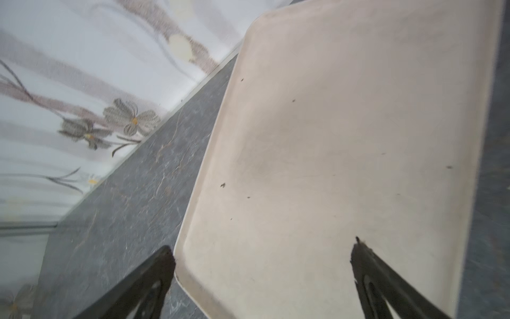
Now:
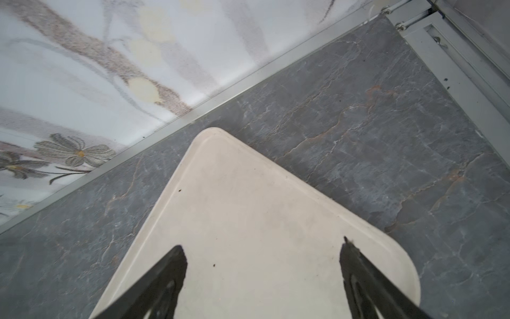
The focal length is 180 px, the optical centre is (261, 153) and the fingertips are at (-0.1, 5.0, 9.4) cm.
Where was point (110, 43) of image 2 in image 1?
[155, 1]
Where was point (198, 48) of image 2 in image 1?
out of view
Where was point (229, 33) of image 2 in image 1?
out of view
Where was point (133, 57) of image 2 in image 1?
[172, 12]
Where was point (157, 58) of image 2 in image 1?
[190, 12]
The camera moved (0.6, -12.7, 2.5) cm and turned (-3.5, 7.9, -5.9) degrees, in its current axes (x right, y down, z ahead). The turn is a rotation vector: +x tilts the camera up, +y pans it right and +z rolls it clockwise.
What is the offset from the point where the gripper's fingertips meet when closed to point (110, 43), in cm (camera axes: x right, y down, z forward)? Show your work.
Match in image 1: (155, 1)
Lens distortion: small, but non-square pixels can throw off triangulation
Depth by eye ~ 20.8 cm
Right of the camera ~ -17.6 cm
Down from the camera ~ -11.9 cm
Offset = (right, down, depth) - fingertips = (-17.6, -11.9, 20.8) - (-0.1, 5.0, 9.4) = (-17.5, -16.9, 11.4) cm
Between the fingers? no
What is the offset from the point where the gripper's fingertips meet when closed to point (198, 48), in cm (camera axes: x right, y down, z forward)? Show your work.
Match in image 1: out of view, so can't triangulate
Depth by eye ~ 23.8 cm
Right of the camera ~ -8.4 cm
Down from the camera ~ -13.0 cm
Offset = (right, down, depth) - fingertips = (-8.4, -13.0, 23.8) - (-0.1, 5.0, 9.4) = (-8.3, -18.0, 14.4) cm
Between the fingers? no
